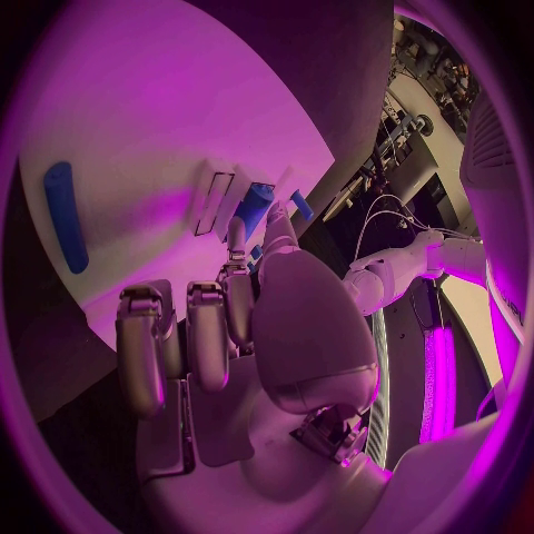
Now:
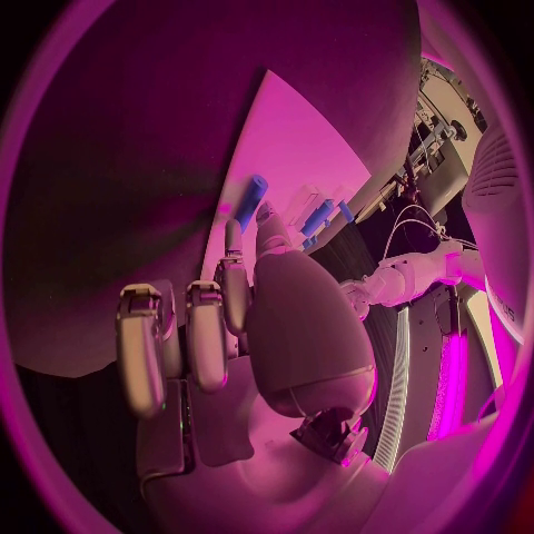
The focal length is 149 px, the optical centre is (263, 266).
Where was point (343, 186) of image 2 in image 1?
[294, 168]
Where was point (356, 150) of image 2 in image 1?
[306, 105]
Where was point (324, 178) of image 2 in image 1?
[250, 148]
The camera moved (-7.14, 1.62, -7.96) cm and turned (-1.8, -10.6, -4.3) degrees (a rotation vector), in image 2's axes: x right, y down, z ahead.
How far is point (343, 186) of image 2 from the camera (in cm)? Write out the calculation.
Same point in image 1: (294, 168)
Lens distortion: too large to triangulate
Depth by eye ≈ 25.0 cm
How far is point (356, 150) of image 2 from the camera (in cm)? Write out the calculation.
Same point in image 1: (306, 105)
Lens distortion: too large to triangulate
Depth by eye ≈ 17.4 cm
